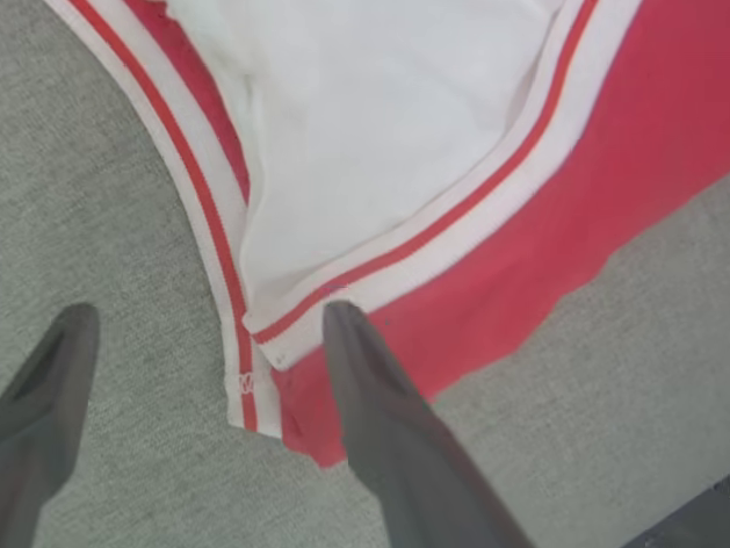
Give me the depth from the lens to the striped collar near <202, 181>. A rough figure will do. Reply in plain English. The depth of the striped collar near <202, 181> is 15 cm.
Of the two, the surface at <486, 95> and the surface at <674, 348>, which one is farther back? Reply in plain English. Out of the surface at <486, 95> and the surface at <674, 348>, the one further from the camera is the surface at <674, 348>.
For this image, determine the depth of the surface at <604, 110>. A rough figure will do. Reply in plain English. From the lens, the surface at <604, 110> is about 18 cm away.
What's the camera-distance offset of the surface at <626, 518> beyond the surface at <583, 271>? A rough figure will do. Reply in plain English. The range offset of the surface at <626, 518> beyond the surface at <583, 271> is 4 cm.
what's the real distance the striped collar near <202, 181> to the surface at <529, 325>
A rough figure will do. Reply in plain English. From the striped collar near <202, 181> to the surface at <529, 325> it is 11 cm.
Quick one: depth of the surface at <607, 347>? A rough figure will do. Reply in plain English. Seen from the camera, the surface at <607, 347> lies at a depth of 21 cm.
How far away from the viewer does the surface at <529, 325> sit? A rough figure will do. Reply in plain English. Measured from the camera, the surface at <529, 325> is 19 cm away.
